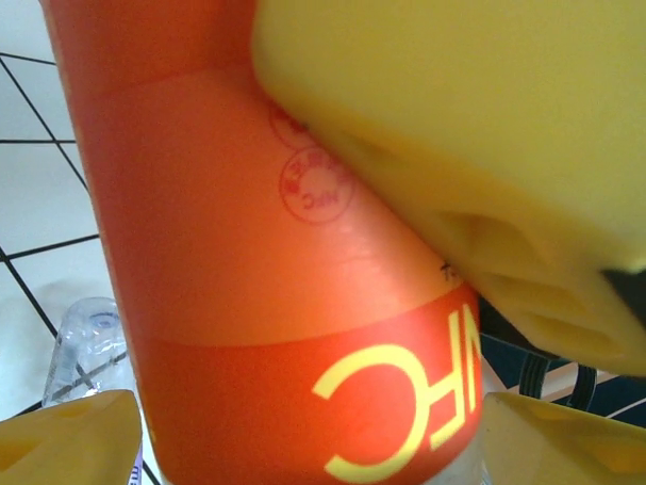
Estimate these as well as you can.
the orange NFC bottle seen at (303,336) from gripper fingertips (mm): 45
